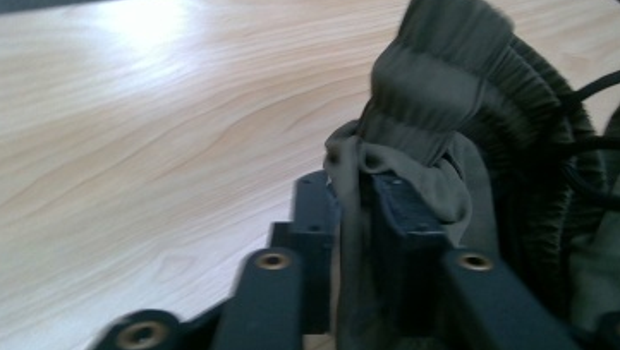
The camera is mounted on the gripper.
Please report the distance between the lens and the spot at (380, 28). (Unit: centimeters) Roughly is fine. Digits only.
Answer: 32
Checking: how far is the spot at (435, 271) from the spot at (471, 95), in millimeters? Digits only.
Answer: 75
